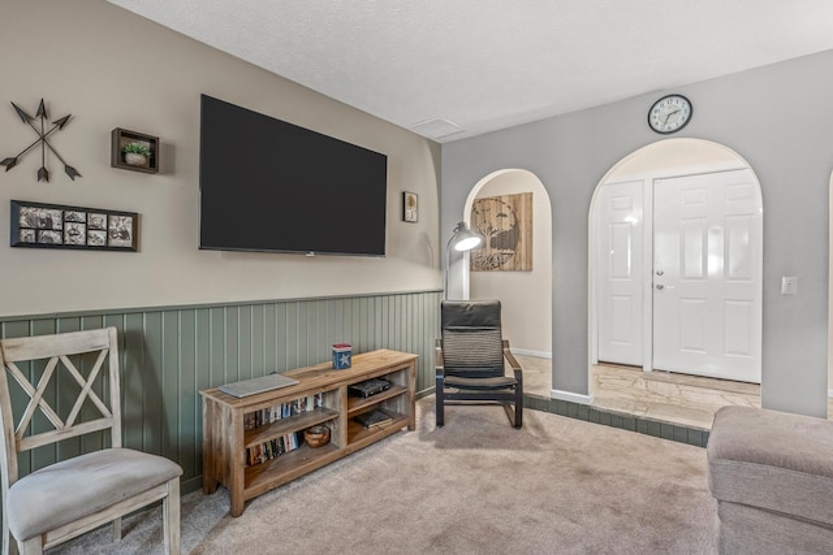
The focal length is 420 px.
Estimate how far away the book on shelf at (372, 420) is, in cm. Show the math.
Endpoints: (355, 419), (392, 419)
Physical size ≈ 26.2 cm
Size in pixels = 392 - 355 = 37 px
Distance from the camera = focal length * physical size / size in pixels = 420 * 26.2 / 37 = 297.4 cm
